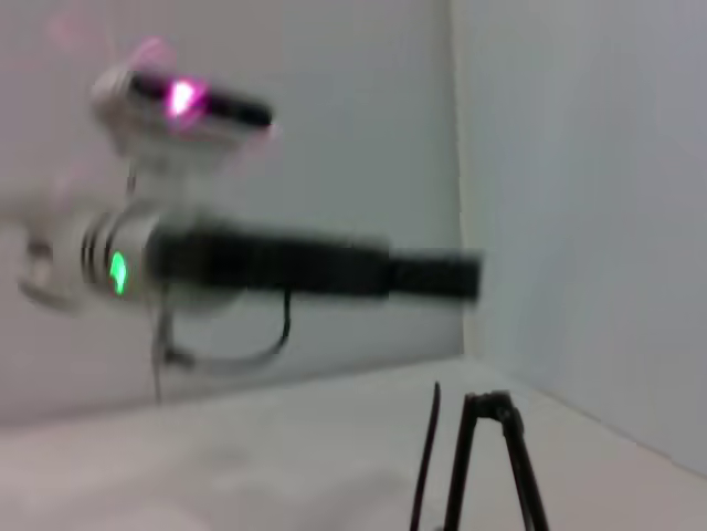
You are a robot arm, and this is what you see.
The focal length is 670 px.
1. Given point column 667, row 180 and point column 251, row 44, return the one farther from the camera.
Point column 251, row 44.
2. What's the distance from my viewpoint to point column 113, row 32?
64.9 cm.
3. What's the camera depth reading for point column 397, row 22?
75.0 cm.
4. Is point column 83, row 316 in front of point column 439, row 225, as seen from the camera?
Yes.
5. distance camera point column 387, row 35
74.8 cm.
